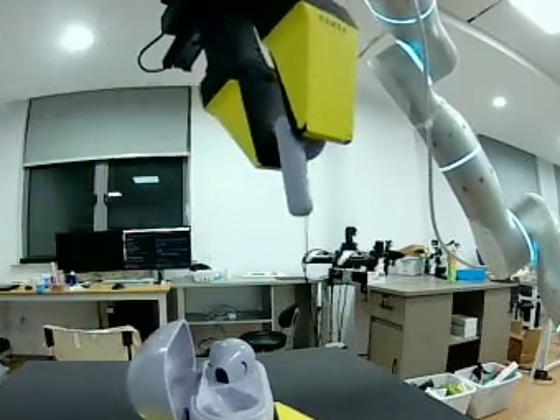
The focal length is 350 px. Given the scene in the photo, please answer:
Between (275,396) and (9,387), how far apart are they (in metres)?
0.437

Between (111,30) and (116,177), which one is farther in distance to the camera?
(116,177)

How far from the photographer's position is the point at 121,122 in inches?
113.97

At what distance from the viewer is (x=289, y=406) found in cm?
41.6

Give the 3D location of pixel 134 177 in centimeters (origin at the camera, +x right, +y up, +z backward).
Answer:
(-129.2, 33.2, -293.1)

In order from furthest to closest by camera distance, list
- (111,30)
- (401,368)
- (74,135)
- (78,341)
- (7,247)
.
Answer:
(74,135), (7,247), (111,30), (401,368), (78,341)

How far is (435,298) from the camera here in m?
1.768

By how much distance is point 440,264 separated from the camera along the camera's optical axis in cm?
258.5

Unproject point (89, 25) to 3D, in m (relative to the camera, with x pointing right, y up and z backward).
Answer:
(-1.179, 1.311, -1.837)

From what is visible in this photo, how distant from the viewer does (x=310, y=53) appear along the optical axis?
3.51 inches

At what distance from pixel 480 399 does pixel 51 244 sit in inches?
135.33

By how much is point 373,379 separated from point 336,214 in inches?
106.47

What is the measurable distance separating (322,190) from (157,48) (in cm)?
186.3

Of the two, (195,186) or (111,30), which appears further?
(195,186)

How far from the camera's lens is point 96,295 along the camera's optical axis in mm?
1909

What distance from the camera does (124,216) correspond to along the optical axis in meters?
2.859

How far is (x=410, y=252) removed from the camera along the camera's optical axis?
2465 millimetres
